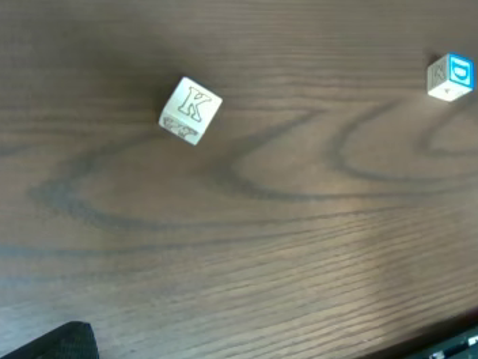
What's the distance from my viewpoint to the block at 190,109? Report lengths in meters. 0.296
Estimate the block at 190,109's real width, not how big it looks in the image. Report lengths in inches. 1.2
